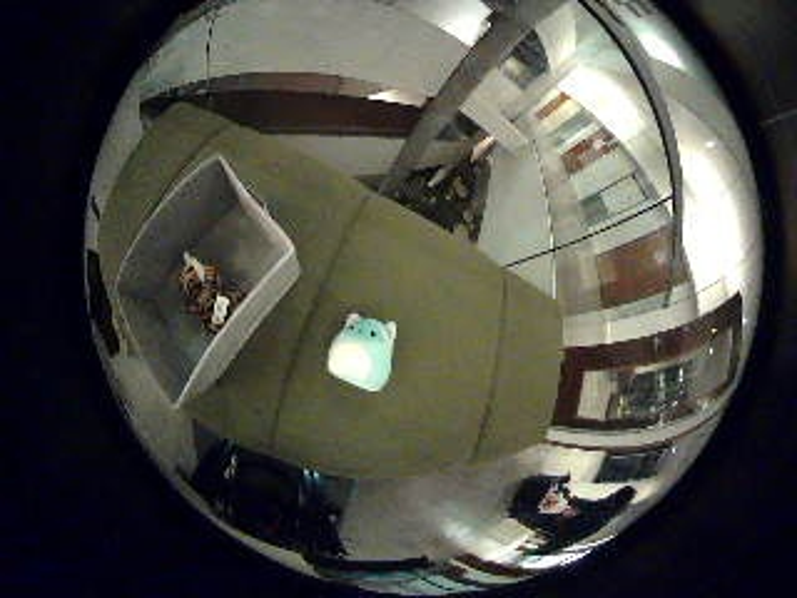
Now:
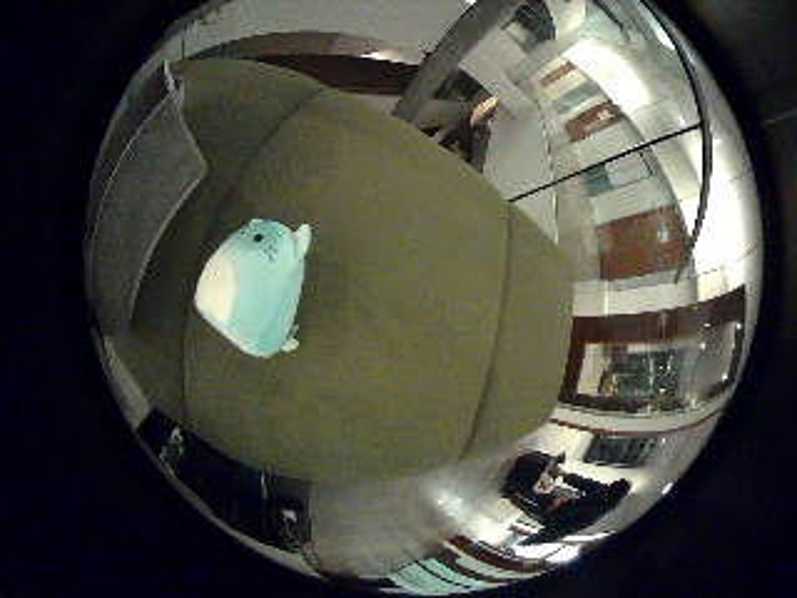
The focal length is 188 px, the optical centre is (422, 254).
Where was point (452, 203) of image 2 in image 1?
[463, 282]
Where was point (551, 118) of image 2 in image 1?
[547, 152]
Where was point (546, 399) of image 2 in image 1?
[538, 421]
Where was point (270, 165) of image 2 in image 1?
[347, 270]
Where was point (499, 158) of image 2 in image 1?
[499, 199]
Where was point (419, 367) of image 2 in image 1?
[446, 393]
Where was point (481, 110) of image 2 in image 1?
[481, 147]
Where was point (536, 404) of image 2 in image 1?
[529, 425]
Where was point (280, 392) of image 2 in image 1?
[363, 414]
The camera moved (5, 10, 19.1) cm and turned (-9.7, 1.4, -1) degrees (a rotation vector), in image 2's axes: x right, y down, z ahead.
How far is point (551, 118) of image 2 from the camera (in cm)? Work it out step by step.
Match in image 1: (547, 152)
Lens distortion: too large to triangulate
Depth ≈ 281.4 cm
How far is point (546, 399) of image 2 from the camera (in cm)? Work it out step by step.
Match in image 1: (538, 421)
Lens distortion: too large to triangulate
Depth ≈ 49.0 cm
